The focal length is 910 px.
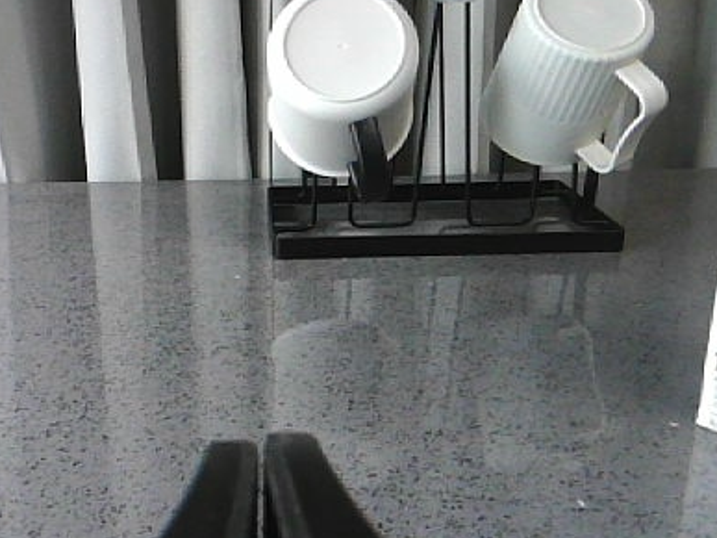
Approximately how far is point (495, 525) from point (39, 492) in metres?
0.17

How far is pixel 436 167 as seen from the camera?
75.1cm

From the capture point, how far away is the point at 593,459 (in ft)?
1.21

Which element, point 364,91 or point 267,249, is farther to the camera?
point 267,249

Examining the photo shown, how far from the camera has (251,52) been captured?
757 mm

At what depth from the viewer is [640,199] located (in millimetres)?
728

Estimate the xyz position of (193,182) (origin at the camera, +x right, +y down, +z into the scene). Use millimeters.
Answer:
(-140, -74, 765)

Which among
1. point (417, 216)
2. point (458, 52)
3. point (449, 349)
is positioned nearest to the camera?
point (449, 349)

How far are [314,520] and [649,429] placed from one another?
331 millimetres

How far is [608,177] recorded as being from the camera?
0.79 m

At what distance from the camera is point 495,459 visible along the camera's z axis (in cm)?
36.7

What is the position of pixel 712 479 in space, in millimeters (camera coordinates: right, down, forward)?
(132, 79, 357)

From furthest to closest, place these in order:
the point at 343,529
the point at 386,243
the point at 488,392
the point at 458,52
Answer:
1. the point at 458,52
2. the point at 386,243
3. the point at 488,392
4. the point at 343,529

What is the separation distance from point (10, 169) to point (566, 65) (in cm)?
47.2

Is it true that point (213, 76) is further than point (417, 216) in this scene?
Yes

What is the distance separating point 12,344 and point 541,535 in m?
0.28

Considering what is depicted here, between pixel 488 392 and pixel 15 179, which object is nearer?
pixel 488 392

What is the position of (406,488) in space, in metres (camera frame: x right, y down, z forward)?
(0.018, 0.083, 0.345)

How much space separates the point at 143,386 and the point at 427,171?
397mm

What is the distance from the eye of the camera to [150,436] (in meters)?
0.38

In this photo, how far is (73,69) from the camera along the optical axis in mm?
781

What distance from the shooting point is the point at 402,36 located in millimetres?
525

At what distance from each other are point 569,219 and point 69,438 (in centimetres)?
40.4
